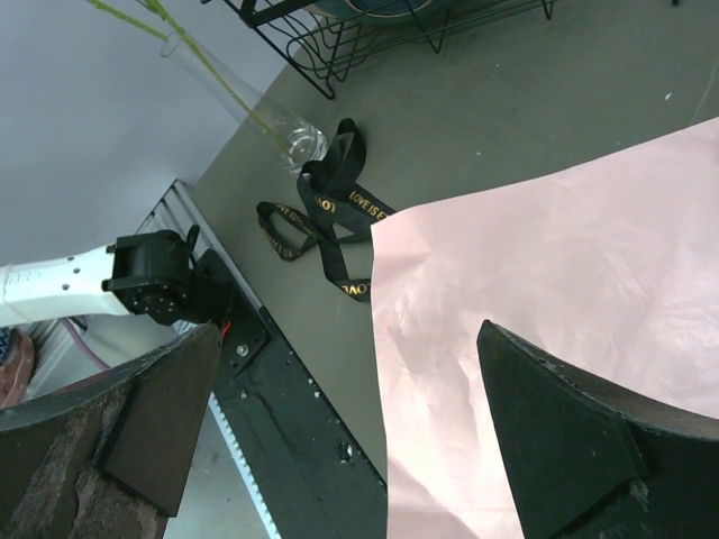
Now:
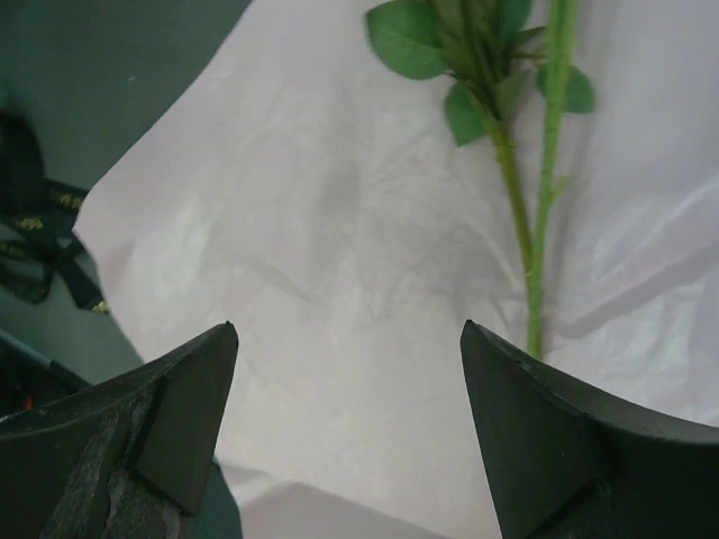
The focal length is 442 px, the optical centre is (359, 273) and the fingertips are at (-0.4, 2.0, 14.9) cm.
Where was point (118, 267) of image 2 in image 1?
[395, 270]
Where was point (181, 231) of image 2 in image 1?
[465, 270]
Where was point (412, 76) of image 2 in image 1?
out of view
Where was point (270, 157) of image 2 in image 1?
[574, 255]
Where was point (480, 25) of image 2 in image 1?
out of view
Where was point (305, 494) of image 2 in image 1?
[454, 529]
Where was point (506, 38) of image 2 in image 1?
out of view
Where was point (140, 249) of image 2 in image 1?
[427, 265]
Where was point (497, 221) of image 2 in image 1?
out of view
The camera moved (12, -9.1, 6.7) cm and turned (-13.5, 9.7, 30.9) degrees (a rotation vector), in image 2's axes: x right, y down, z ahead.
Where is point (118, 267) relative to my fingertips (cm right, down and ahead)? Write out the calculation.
In image 1: (395, 270)
Lens distortion: small
Without the rotation = (395, 270) rotated by (13.5, -9.7, -30.9) degrees = (288, 170)
Shift in x = 288 - 118 = 170 px
Pixels from centre = 288 - 359 = -71 px
Depth = (focal length * move right - pixels from centre * move ahead) / shift = (442 * 12 - (-71) * 6.7) / 170 = (5304 - (-475.7)) / 170 = 5779.7 / 170 = 34.0 cm
Right of the camera: about -18.7 cm
Down from the camera: about -0.4 cm
Offset = (right, down, depth) - fingertips = (-18.7, -0.4, 34.0) - (-0.4, 2.0, 14.9) = (-18.3, -2.4, 19.1) cm
Between the fingers? no
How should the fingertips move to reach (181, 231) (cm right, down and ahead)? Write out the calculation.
In image 1: (465, 270)
Lens distortion: small
Without the rotation = (465, 270) rotated by (13.5, -9.7, -30.9) degrees = (349, 134)
Shift in x = 349 - 181 = 168 px
Pixels from centre = 349 - 359 = -10 px
Depth = (focal length * move right - pixels from centre * move ahead) / shift = (442 * 12 - (-10) * 6.7) / 168 = (5304 - (-67)) / 168 = 5371 / 168 = 32.0 cm
Right of the camera = (x - centre x) * depth / focal length = (181 - 359) * 32.0 / 442 = -12.9 cm
Down from the camera = (y - centre y) * depth / focal length = (231 - 273) * 32.0 / 442 = -3.0 cm
Offset = (right, down, depth) - fingertips = (-12.9, -3.0, 32.0) - (-0.4, 2.0, 14.9) = (-12.5, -5.0, 17.1) cm
Between the fingers? no
